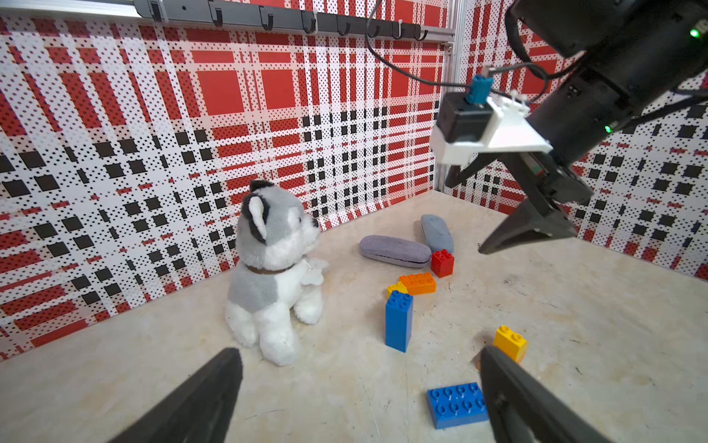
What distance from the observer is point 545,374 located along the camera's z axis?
33.3cm

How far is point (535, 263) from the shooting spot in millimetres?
527

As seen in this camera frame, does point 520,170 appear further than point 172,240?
No

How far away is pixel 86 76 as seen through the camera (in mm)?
363

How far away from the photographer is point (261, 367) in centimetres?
35.9

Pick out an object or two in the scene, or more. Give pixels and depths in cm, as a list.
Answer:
- upright blue brick (399,321): 34.9 cm

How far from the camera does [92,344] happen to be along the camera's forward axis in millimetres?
405

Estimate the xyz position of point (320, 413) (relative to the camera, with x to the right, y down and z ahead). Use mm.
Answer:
(-46, 224, 305)

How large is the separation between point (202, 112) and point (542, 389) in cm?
57.1

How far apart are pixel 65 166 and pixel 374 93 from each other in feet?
2.07

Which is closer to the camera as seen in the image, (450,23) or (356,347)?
(356,347)

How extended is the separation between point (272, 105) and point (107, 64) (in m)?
0.25

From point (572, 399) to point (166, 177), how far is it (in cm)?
70.3

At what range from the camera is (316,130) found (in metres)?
0.62

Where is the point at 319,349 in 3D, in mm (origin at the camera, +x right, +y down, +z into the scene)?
(-58, 186, 380)

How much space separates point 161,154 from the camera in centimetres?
45.0

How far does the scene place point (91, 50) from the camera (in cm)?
35.6

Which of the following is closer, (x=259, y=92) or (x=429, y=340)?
(x=429, y=340)
